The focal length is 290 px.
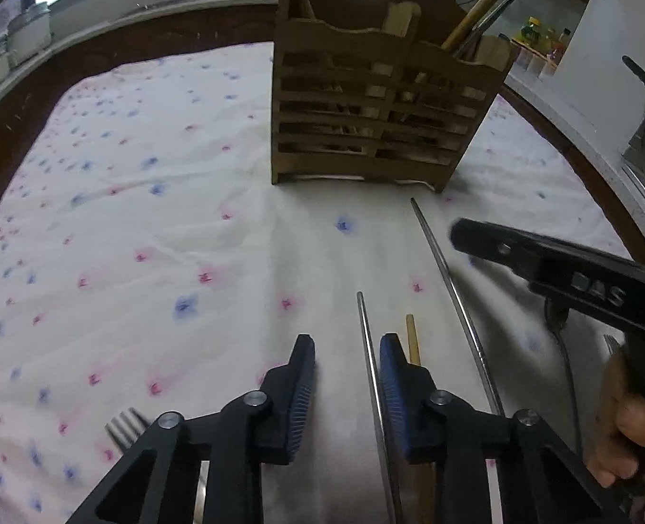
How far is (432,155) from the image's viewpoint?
0.179 m

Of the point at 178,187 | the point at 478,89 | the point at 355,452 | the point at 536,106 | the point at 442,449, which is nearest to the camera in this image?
the point at 442,449

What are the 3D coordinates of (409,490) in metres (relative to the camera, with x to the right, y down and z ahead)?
(0.037, 0.103, 0.098)

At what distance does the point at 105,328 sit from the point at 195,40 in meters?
1.157

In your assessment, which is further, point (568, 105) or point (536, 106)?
point (568, 105)

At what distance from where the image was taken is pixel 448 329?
5.84 inches

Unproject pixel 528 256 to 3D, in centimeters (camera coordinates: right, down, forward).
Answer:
(8.7, -0.3, 10.2)

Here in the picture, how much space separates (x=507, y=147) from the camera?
11.50 inches

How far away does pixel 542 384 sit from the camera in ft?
0.430

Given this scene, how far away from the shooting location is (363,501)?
0.095m

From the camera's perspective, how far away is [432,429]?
6.8 cm

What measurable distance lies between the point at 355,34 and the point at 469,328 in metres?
0.169

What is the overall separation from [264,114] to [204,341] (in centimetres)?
20.8

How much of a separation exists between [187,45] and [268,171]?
3.538 ft

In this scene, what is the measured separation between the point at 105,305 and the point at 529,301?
265 millimetres

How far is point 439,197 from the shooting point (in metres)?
0.209

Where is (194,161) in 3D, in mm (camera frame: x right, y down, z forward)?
(-97, -76, 198)

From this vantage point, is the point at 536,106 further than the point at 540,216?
Yes

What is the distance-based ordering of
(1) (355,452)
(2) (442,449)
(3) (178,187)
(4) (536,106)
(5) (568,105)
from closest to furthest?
1. (2) (442,449)
2. (1) (355,452)
3. (3) (178,187)
4. (4) (536,106)
5. (5) (568,105)

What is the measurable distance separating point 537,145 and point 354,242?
377mm

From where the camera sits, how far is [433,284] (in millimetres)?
164

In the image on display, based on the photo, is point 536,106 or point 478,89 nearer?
point 478,89

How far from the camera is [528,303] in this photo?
0.538ft
